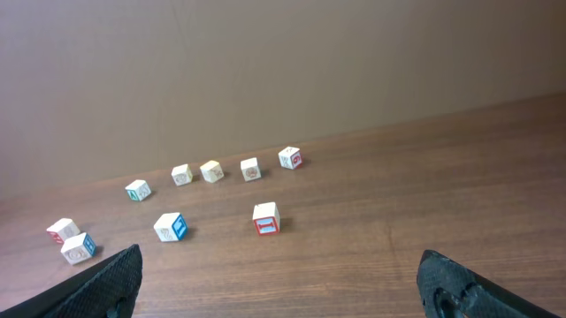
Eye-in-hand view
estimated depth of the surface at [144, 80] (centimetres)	59
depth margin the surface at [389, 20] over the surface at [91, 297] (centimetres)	44
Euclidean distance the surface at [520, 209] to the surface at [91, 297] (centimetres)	41
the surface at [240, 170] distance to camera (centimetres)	57
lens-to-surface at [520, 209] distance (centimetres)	32
